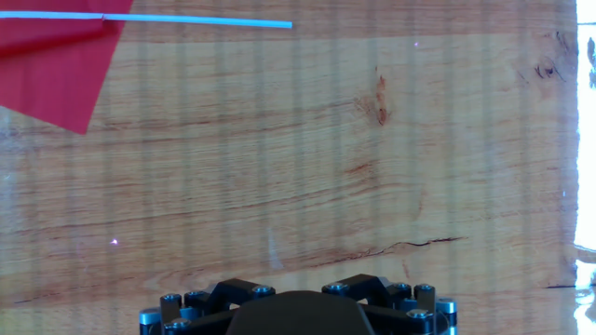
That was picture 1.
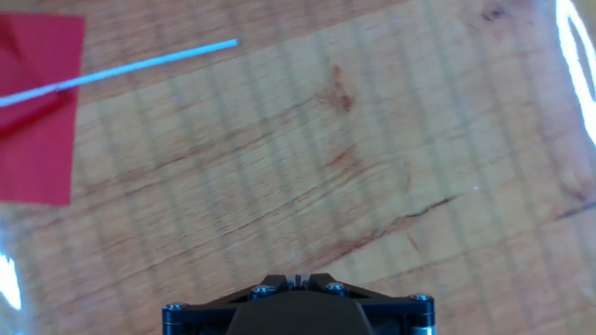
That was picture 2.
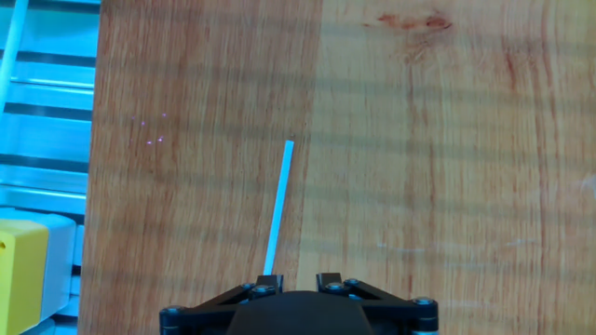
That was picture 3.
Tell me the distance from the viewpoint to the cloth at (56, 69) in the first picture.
437 mm.

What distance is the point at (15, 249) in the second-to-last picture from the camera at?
446 mm.

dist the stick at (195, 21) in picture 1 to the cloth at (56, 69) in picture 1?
152 mm.

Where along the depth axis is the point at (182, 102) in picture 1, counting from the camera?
440 mm.

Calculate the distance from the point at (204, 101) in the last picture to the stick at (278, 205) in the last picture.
95 mm.

